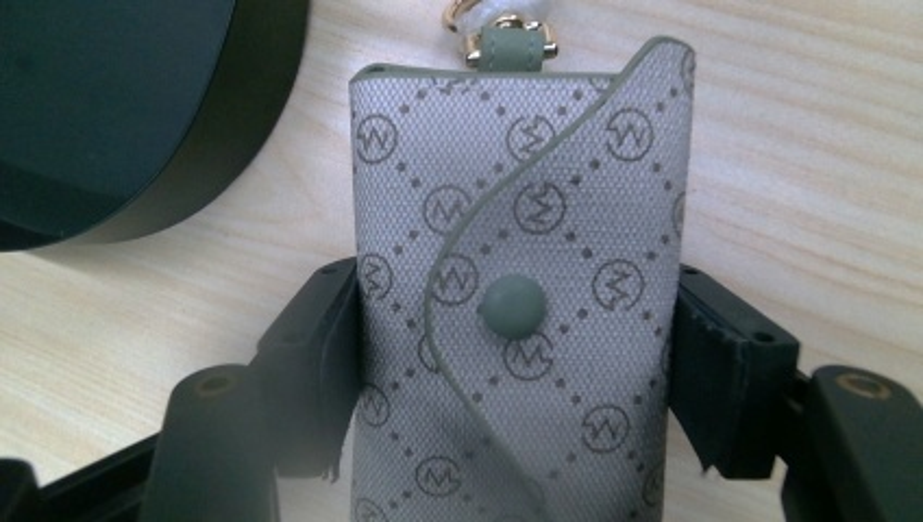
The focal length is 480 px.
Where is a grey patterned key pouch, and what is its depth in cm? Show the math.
Pixel: (523, 283)
Edge pixels: (360, 280), (675, 280)
Span in pixels = 675 − 360 = 315 px
True span ≈ 5.4 cm
Distance from the camera = focal length × true span ÷ span in pixels = 480 × 5.4 ÷ 315 = 8.2 cm
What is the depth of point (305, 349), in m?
0.067
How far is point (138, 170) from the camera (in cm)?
14.1
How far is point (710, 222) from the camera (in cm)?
12.2
